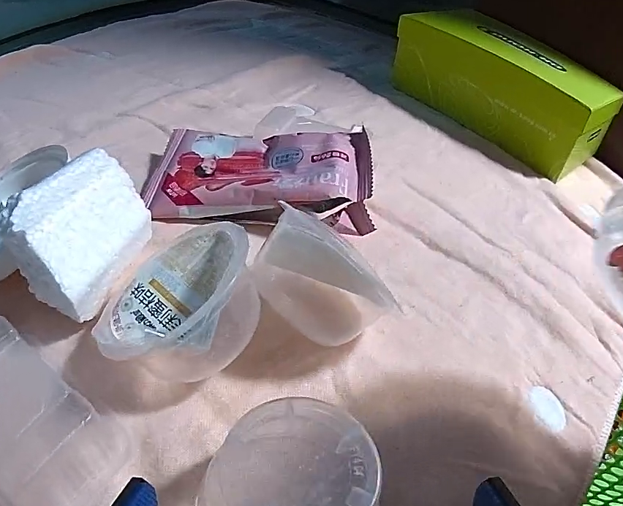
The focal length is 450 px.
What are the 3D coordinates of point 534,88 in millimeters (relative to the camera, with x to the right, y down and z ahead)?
(189, -154, 342)

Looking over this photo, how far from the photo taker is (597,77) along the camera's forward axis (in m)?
0.385

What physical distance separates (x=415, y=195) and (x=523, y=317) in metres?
0.111

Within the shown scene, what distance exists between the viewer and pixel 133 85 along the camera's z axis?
0.384 metres

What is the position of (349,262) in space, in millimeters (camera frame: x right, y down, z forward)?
(14, 3, 171)

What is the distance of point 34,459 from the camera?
0.133 meters

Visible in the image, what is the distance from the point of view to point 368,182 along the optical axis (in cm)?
24.4

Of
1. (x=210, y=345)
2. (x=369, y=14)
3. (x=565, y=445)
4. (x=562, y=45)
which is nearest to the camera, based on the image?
(x=210, y=345)

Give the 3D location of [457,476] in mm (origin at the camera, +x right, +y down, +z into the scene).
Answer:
(59, 86, 155)

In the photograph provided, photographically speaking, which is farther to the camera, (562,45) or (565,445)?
(562,45)

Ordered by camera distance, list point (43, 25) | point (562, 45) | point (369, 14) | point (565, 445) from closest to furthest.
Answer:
1. point (565, 445)
2. point (562, 45)
3. point (43, 25)
4. point (369, 14)

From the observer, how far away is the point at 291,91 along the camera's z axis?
405 millimetres

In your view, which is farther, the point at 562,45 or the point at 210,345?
the point at 562,45

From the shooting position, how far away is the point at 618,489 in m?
0.347

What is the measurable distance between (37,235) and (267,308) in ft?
0.348

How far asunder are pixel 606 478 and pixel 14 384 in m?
0.513

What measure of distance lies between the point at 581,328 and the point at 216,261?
21.0cm

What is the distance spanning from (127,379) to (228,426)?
1.85 inches

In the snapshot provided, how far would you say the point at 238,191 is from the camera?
0.781 ft

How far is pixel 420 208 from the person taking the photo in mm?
288

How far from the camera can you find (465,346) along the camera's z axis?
0.679 feet

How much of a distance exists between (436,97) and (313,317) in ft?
1.113
